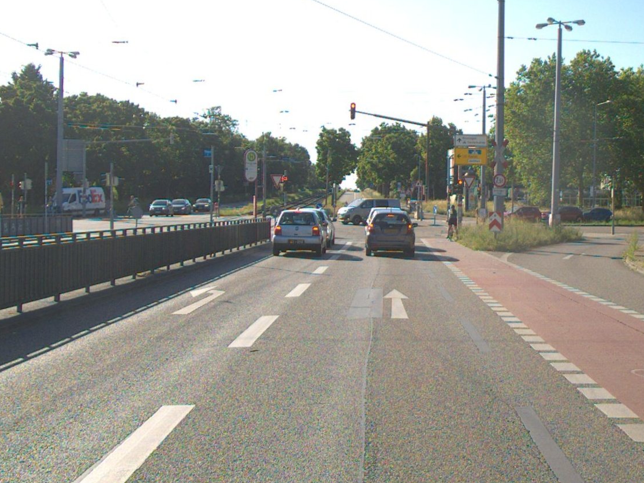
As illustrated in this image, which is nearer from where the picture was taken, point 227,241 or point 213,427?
point 213,427

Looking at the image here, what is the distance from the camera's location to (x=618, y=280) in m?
22.6

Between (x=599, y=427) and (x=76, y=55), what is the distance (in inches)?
2943

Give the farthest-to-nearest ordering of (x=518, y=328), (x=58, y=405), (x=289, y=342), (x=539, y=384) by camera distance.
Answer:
1. (x=518, y=328)
2. (x=289, y=342)
3. (x=539, y=384)
4. (x=58, y=405)

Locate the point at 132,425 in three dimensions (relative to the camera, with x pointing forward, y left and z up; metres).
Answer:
(6.90, 1.35, -1.26)

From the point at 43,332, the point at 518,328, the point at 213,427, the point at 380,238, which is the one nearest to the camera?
the point at 213,427

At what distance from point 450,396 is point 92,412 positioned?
2900 millimetres

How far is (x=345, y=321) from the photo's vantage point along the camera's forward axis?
43.0ft

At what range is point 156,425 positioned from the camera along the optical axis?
22.7ft

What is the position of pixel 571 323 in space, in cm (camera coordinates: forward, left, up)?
(1322, -359, -113)

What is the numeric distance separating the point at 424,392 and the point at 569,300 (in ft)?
30.8

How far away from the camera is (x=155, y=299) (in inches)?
635

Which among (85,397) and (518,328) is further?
(518,328)

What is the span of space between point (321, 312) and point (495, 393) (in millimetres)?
6368

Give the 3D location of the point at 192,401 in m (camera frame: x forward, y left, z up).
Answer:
(7.73, 1.04, -1.23)

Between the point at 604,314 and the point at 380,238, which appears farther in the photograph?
the point at 380,238

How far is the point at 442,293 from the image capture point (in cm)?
1778

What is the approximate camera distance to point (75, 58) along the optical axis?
7860 cm

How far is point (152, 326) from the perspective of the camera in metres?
12.4

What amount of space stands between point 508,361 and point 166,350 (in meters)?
3.72

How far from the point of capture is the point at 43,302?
561 inches

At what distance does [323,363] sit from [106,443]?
3.43 metres

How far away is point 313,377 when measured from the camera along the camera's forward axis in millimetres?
8812
